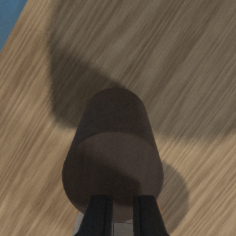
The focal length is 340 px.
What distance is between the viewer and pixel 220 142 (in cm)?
19.4

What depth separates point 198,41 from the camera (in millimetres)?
179

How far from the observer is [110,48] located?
18.0 cm

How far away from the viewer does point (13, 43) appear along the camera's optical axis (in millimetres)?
179

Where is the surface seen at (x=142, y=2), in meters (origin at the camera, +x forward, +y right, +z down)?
(0.174, 0.013, -0.059)

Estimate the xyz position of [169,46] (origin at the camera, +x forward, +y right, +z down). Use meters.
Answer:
(0.179, 0.027, -0.038)

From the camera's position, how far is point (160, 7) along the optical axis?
0.571ft

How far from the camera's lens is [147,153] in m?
0.12

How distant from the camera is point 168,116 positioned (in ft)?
0.62

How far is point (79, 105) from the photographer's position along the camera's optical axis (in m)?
0.19

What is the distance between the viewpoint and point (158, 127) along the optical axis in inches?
7.56
